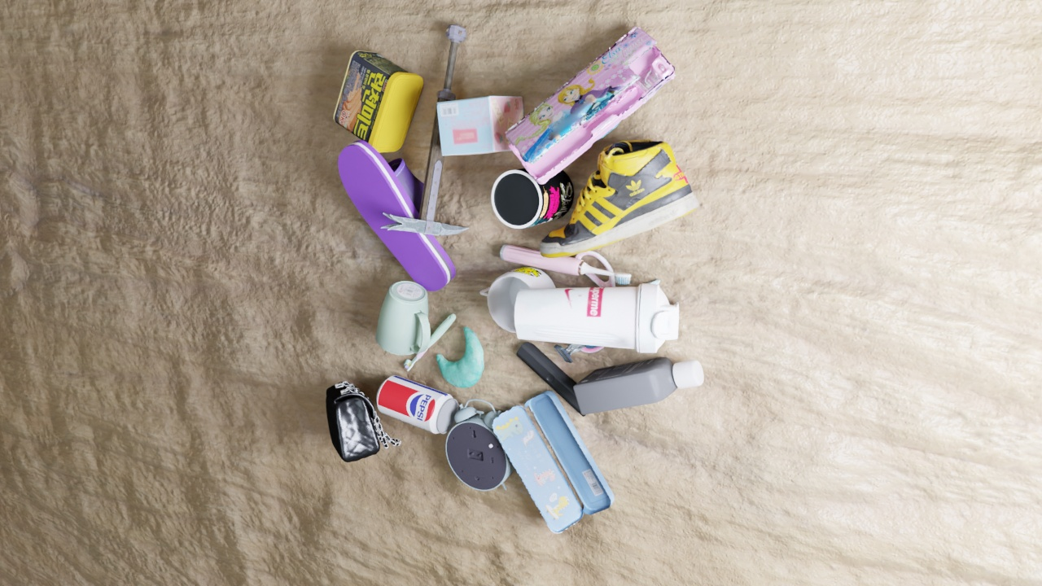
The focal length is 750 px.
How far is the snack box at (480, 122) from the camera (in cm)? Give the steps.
Opposite edges: (437, 125), (523, 116)
Physical size ≈ 12.6 cm
Apparent size = √((523 - 437)² + (125 - 116)²) = 86 px
Distance from the camera = focal length · physical size / apparent size = 750 · 12.6 / 86 = 109.9 cm
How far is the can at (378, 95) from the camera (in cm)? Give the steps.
Opposite edges: (388, 59), (360, 139)
Physical size ≈ 13.5 cm
Apparent size = √((388 - 360)² + (139 - 59)²) = 85 px
Distance from the camera = focal length · physical size / apparent size = 750 · 13.5 / 85 = 119.1 cm
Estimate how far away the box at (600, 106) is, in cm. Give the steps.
Opposite edges: (521, 161), (659, 49)
Physical size ≈ 23.0 cm
Apparent size = √((659 - 521)² + (161 - 49)²) = 178 px
Distance from the camera = focal length · physical size / apparent size = 750 · 23.0 / 178 = 96.9 cm
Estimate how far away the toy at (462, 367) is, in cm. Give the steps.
Opposite edges: (443, 379), (480, 342)
Physical size ≈ 8.6 cm
Apparent size = √((480 - 443)² + (379 - 342)²) = 52 px
Distance from the camera = focal length · physical size / apparent size = 750 · 8.6 / 52 = 124.0 cm
